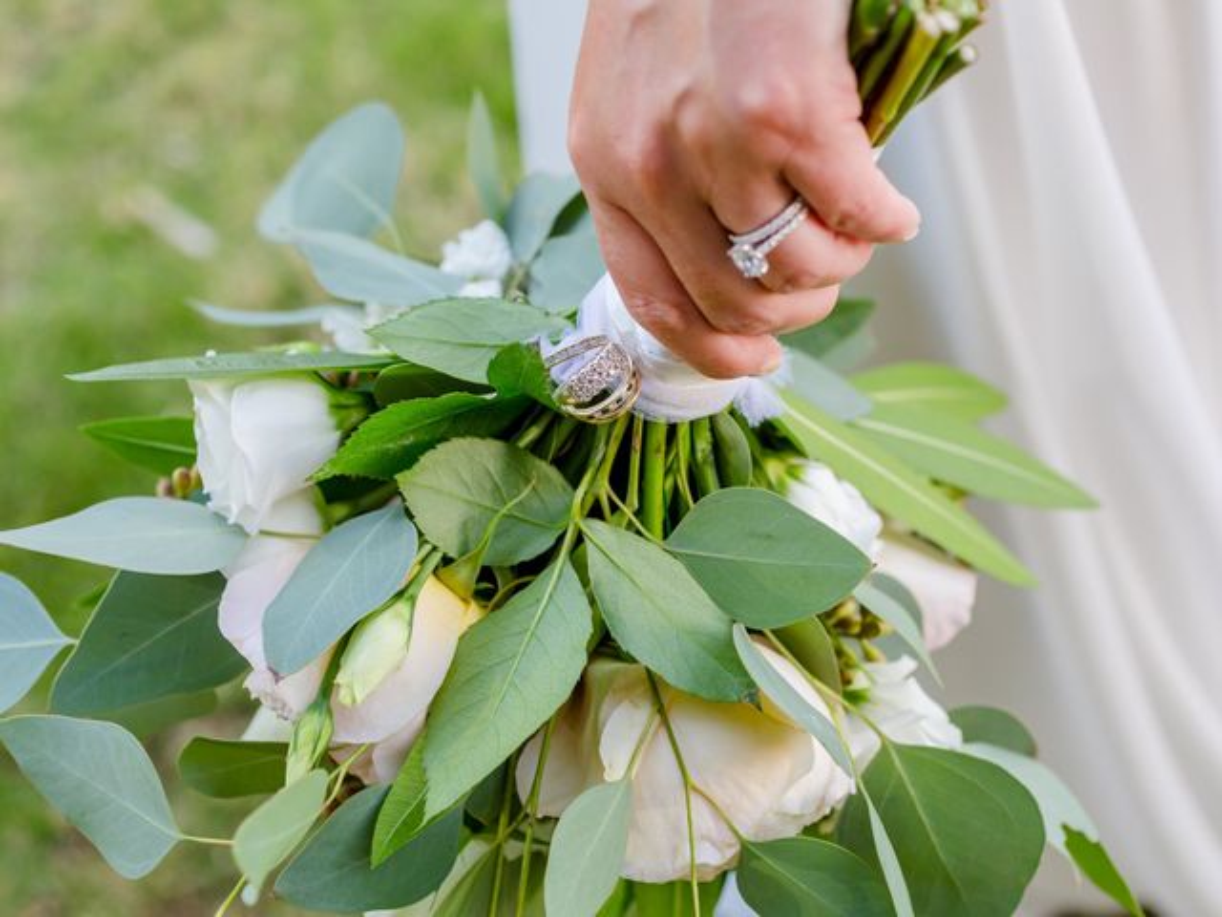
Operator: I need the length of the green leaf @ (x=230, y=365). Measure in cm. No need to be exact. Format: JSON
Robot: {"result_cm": 7}
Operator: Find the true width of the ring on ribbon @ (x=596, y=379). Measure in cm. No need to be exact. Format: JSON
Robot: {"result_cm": 2}
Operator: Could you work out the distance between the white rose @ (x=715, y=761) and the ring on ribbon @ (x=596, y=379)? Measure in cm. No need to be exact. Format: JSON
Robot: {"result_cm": 9}
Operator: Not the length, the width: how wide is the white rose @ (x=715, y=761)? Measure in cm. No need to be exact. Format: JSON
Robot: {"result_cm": 8}
